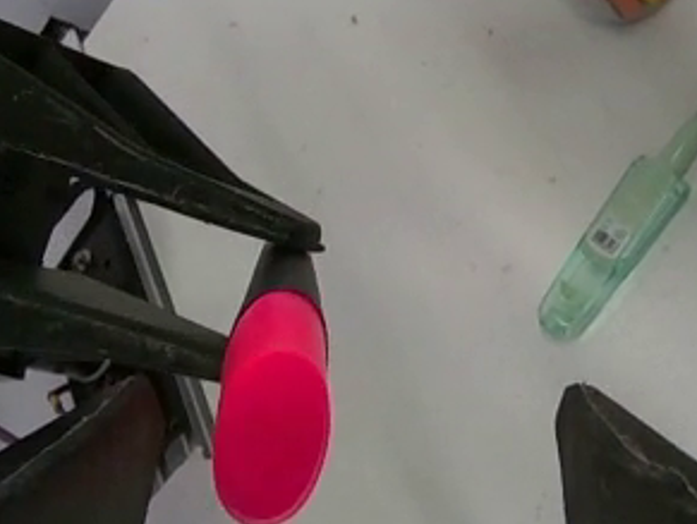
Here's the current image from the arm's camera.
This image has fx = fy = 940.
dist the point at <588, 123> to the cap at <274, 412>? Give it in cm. 33 cm.
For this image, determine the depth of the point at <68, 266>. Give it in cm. 68 cm.
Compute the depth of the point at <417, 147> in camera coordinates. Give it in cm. 49 cm.
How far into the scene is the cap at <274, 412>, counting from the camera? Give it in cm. 13 cm.
